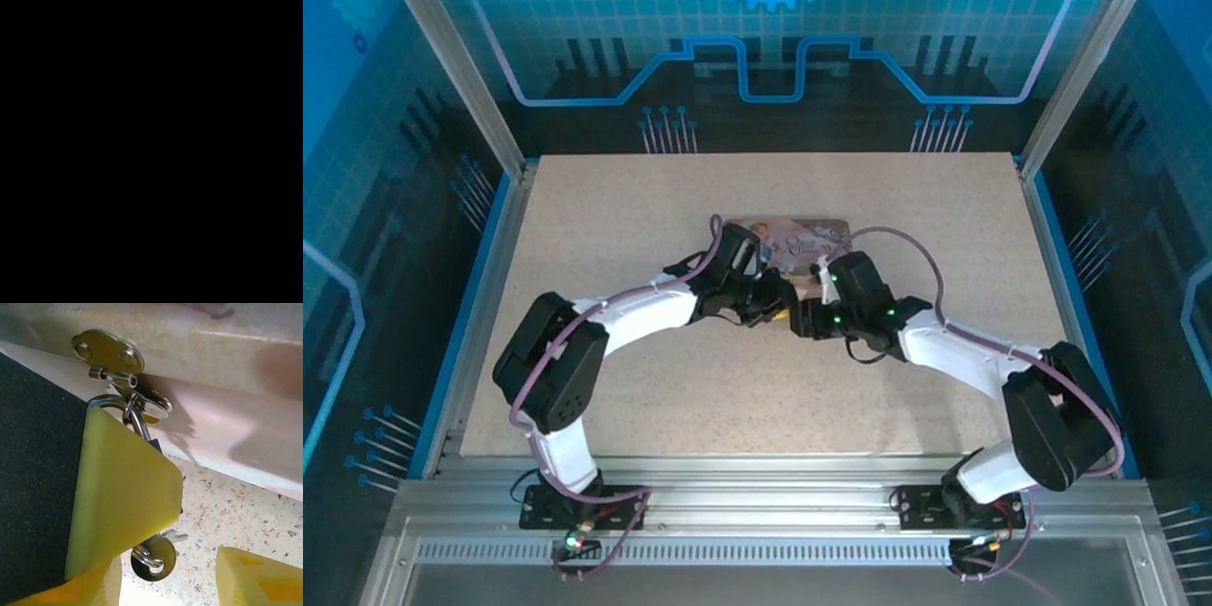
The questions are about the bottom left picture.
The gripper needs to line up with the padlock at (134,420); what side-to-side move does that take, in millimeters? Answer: Left 12 mm.
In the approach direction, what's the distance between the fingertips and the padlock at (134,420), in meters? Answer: 0.029 m.
